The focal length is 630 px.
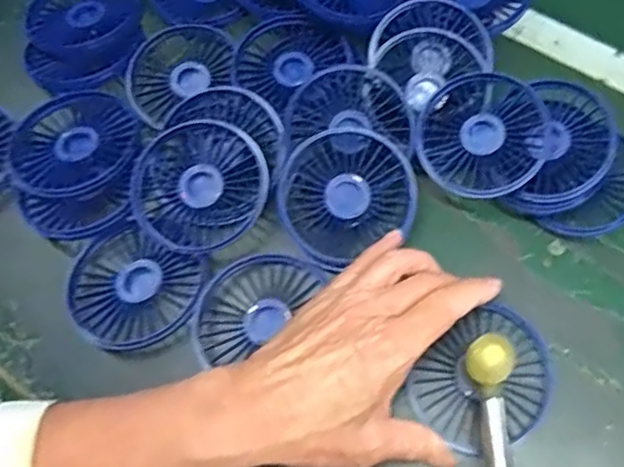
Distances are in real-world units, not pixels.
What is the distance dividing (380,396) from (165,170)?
0.219 metres

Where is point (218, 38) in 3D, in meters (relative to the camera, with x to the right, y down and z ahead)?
(-0.072, -0.153, 0.491)

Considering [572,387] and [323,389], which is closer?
[323,389]

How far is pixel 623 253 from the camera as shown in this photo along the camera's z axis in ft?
1.314

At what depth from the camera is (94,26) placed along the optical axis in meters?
0.504

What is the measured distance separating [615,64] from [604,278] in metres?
0.178

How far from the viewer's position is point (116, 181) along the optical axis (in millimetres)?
457

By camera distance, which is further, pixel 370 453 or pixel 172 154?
pixel 172 154

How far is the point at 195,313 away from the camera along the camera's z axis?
1.391 feet

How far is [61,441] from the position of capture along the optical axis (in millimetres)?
341

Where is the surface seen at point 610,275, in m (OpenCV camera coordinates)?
(0.199, 0.029, 0.399)

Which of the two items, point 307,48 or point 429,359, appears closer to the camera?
point 429,359

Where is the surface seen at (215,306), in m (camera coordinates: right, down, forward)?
(-0.059, 0.045, 0.426)

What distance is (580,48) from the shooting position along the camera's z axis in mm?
462

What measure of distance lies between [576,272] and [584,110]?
0.363 ft

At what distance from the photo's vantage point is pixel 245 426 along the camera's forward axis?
329 mm

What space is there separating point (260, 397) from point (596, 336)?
0.704ft

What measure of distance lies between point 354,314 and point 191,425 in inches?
3.79

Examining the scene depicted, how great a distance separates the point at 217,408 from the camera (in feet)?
1.098

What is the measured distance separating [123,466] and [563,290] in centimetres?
27.2

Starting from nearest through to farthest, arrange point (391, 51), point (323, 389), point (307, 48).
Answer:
point (323, 389) → point (391, 51) → point (307, 48)

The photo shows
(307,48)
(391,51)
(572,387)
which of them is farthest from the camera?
(307,48)

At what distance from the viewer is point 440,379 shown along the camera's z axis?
392 mm
